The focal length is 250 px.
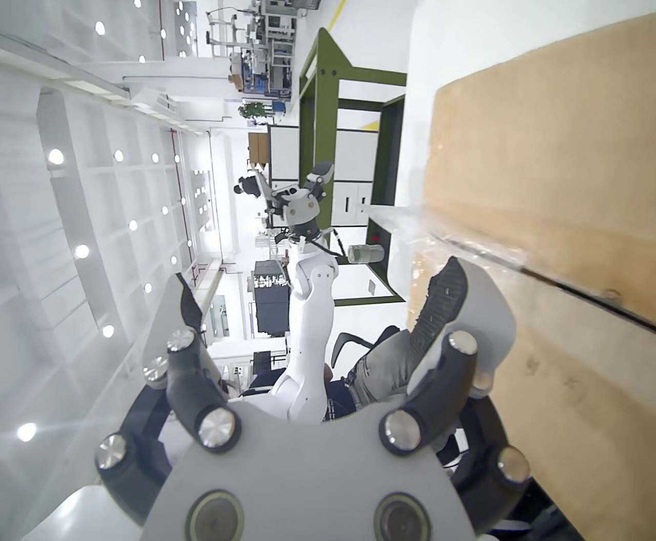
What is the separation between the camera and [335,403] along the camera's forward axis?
31.94 inches

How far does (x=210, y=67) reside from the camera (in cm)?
428.1

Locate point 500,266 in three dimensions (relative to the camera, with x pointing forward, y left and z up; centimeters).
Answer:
(15.0, -11.8, -0.5)

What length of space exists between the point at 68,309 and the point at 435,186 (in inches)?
215.25

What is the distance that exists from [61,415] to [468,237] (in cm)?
554.2

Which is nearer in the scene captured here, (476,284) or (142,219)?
(476,284)

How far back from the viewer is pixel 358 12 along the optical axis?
185.1 cm

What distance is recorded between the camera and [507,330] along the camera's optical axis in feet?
0.249

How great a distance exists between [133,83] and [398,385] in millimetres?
6235

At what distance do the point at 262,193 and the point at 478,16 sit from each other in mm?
407

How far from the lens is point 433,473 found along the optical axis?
1.85 inches

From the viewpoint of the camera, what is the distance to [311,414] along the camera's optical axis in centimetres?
50.3

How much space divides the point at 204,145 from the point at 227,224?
6.296 feet

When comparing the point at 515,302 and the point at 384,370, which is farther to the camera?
the point at 384,370

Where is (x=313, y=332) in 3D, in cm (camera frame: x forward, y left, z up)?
(50.9, 1.0, -15.2)

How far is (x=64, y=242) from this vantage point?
3.749 m

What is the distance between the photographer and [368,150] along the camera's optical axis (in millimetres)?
1602

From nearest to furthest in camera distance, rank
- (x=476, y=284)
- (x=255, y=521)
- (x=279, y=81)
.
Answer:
(x=255, y=521), (x=476, y=284), (x=279, y=81)

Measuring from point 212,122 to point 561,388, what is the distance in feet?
22.524

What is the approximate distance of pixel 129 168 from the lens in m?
4.720

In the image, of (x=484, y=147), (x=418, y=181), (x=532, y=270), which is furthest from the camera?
(x=418, y=181)

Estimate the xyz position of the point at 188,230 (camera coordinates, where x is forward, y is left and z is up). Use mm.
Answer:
(6250, 3325, 749)

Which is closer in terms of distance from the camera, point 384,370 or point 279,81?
point 384,370
